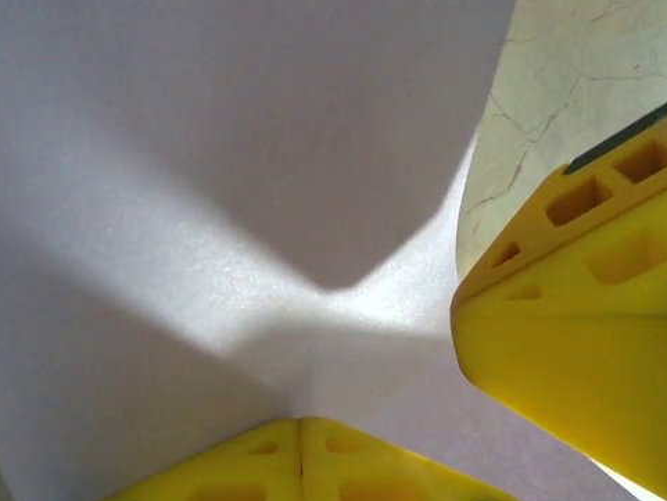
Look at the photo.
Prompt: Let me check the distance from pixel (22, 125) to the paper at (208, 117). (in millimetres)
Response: 26mm

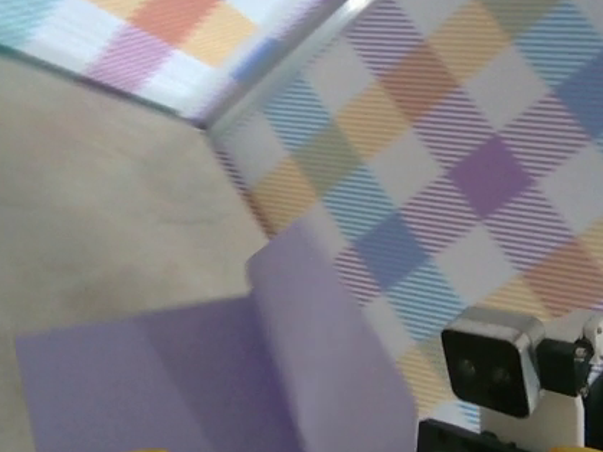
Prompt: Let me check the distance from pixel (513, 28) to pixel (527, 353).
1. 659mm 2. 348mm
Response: 1.

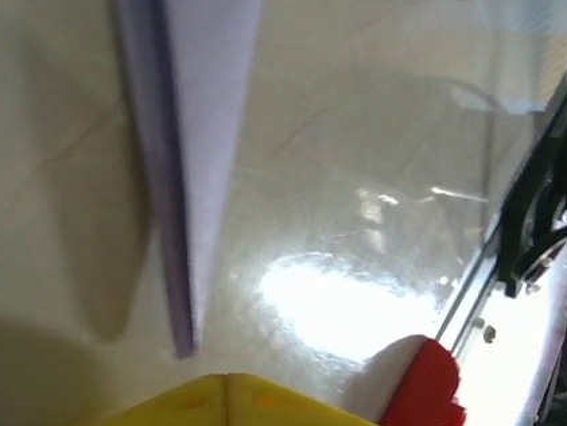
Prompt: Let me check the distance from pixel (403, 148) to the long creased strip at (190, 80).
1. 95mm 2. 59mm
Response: 1.

